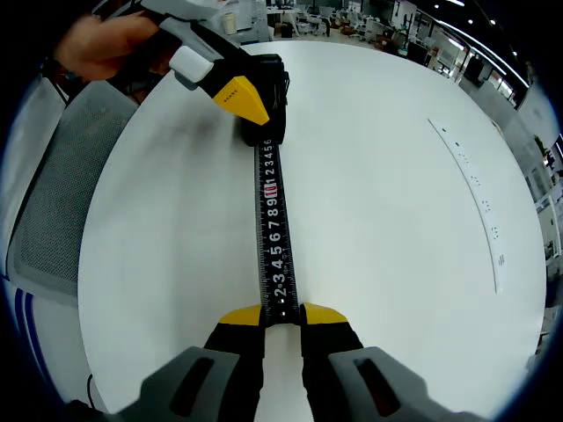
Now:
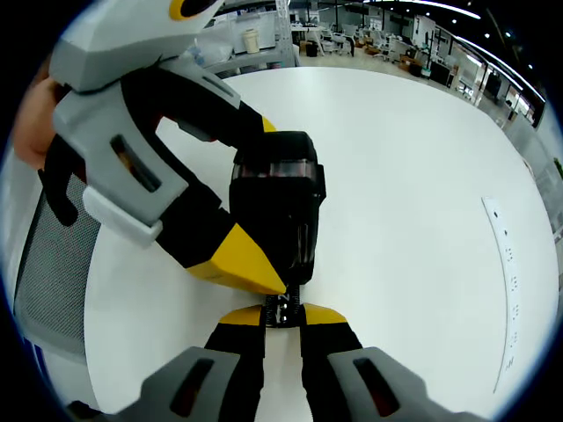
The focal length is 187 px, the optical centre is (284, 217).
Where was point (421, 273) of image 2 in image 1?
[371, 145]
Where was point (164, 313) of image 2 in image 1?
[168, 190]
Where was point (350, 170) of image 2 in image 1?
[311, 93]
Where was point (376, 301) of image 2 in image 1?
[336, 156]
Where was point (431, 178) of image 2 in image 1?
[377, 100]
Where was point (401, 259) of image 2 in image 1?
[352, 135]
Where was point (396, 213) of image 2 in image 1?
[346, 113]
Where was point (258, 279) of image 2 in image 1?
[253, 99]
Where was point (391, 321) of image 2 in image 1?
[352, 169]
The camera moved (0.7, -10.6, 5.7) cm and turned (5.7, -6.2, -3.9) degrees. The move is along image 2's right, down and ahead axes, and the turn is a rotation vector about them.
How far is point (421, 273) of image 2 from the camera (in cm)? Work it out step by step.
In image 1: (371, 145)
Lens distortion: too large to triangulate
Depth by eye ≈ 12.3 cm
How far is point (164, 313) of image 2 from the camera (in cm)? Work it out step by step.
In image 1: (168, 190)
Lens distortion: too large to triangulate
Depth by eye ≈ 12.7 cm
